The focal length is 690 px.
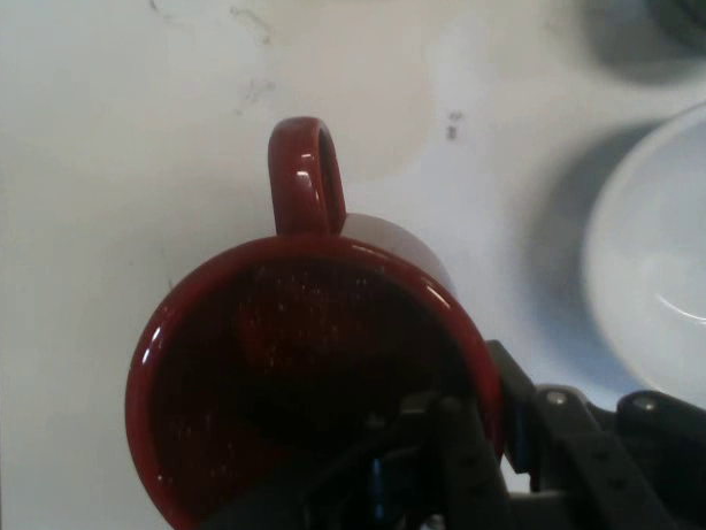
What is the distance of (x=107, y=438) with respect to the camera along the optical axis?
1.418 feet

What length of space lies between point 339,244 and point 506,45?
0.784ft

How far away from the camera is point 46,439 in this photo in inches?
17.32

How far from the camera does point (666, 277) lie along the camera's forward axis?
0.352m

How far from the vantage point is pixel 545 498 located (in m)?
0.109

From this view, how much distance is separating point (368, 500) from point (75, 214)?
33.7cm

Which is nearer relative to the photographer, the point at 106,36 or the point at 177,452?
the point at 177,452

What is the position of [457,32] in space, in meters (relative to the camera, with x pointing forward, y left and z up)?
(0.358, -0.053, 0.119)

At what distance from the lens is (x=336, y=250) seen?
0.156 metres

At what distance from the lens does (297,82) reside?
0.378 meters

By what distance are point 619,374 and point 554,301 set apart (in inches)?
1.99

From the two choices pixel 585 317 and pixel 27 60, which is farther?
pixel 27 60

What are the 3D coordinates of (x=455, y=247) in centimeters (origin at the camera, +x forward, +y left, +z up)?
(37.3, -5.5, 0.9)

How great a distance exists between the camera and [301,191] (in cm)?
16.3

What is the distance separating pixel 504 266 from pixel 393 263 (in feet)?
0.742

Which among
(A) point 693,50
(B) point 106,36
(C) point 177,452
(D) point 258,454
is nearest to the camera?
(C) point 177,452

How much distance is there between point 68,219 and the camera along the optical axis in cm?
41.4

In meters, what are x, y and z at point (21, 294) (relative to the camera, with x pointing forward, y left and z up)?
(0.427, 0.202, -0.018)

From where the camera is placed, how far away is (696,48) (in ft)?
1.110

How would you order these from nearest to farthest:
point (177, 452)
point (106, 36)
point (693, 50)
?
point (177, 452), point (693, 50), point (106, 36)

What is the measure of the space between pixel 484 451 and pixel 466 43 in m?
0.284

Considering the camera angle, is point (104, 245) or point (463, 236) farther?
point (104, 245)

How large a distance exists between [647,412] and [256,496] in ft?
0.260
